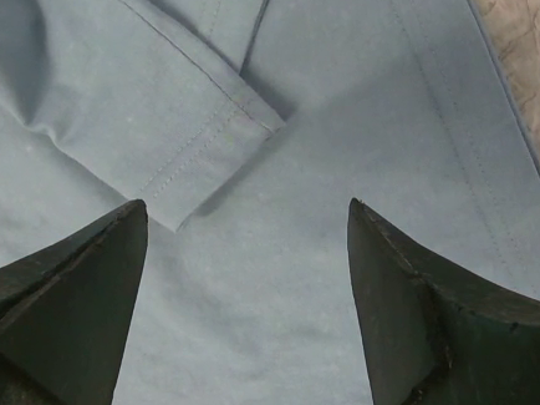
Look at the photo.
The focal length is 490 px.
Compute the depth of the cloth at <62, 105> in camera coordinates. approx. 229 mm
Relative to my fingertips, how far to the side is the cloth at <62, 105>? left by 89 mm
